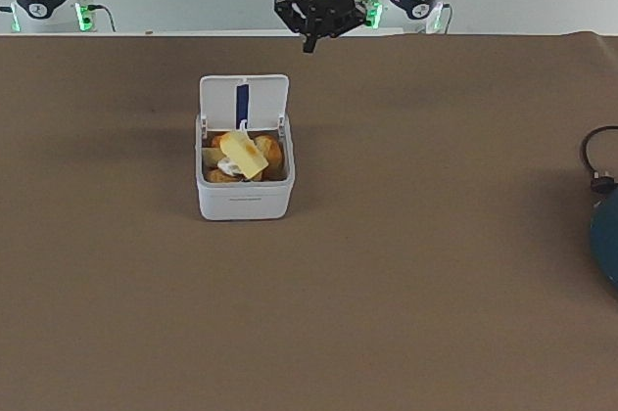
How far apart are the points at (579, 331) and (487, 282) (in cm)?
14.2
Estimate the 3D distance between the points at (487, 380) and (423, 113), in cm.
48.6
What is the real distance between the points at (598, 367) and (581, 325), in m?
0.06
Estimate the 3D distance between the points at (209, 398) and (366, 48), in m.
0.75
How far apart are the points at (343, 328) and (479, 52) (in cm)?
66.4
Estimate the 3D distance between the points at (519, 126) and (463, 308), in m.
0.39
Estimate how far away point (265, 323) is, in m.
0.89
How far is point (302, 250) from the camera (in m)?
0.96
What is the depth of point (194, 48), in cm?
122.1
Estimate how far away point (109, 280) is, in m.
0.92
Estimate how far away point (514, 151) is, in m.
1.08
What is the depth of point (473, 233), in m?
0.98
